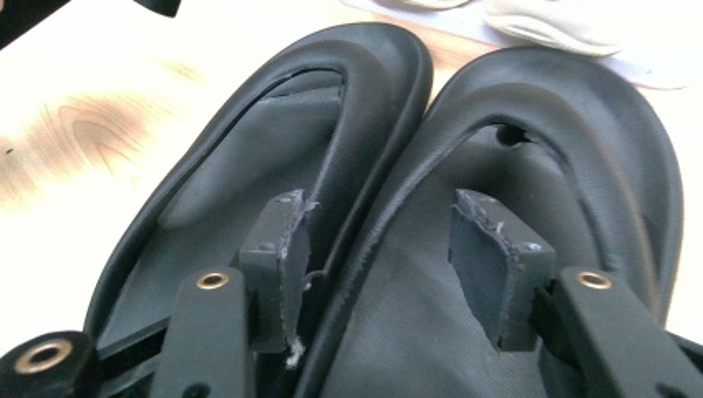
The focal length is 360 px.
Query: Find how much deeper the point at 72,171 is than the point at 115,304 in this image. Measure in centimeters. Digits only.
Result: 9.4
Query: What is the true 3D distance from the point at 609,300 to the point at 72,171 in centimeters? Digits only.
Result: 29.9
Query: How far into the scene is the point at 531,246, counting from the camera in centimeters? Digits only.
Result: 7.1
